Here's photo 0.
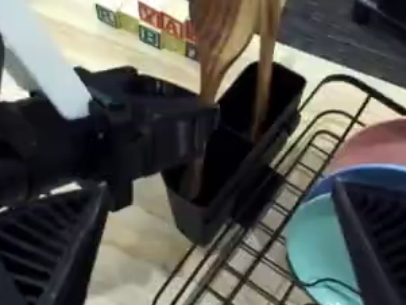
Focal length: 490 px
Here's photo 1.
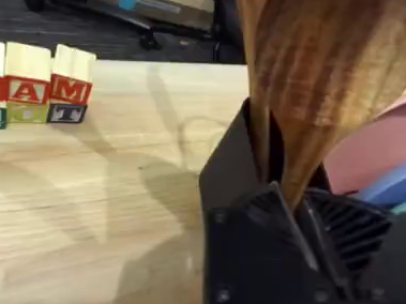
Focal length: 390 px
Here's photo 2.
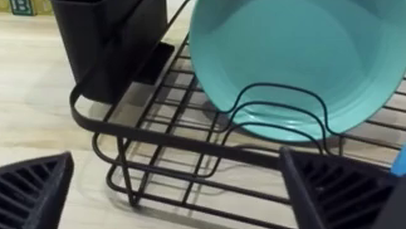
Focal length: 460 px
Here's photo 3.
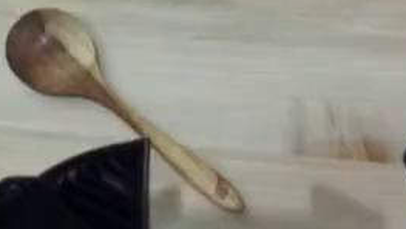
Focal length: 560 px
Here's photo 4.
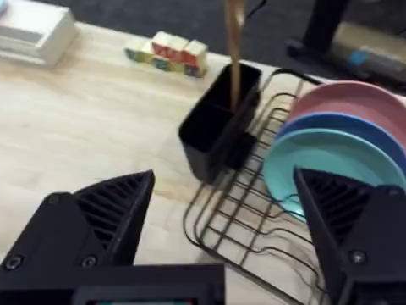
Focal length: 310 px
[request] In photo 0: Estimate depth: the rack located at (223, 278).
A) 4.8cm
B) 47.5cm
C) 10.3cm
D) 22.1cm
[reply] B)
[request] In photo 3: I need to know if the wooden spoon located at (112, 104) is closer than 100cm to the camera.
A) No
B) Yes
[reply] B)
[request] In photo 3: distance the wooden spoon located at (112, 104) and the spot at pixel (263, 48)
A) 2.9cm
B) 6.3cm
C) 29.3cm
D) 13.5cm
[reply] D)
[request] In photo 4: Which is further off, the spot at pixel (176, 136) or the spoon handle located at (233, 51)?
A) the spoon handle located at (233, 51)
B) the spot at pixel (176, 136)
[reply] B)
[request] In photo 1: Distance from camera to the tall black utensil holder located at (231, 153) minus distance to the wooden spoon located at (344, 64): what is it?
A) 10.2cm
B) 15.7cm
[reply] A)
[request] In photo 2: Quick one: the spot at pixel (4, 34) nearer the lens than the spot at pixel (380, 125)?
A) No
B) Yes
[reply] A)
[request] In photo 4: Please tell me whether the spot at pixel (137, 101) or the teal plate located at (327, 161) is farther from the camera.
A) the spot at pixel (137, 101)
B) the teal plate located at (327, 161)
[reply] A)
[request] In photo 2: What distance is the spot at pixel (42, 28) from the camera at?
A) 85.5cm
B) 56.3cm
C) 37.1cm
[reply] B)
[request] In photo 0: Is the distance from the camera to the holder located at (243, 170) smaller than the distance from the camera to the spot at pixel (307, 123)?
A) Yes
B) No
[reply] A)
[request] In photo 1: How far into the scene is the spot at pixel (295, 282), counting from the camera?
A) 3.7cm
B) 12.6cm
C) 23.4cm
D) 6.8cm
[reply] B)
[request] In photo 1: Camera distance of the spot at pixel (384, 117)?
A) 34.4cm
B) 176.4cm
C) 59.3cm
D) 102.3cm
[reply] A)
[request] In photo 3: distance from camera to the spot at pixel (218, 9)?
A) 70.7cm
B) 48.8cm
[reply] B)
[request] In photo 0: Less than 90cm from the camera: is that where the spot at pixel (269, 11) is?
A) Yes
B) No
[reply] A)
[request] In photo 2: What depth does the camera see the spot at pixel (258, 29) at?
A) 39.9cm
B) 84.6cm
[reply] A)
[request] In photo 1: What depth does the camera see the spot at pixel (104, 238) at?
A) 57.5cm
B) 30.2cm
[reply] B)
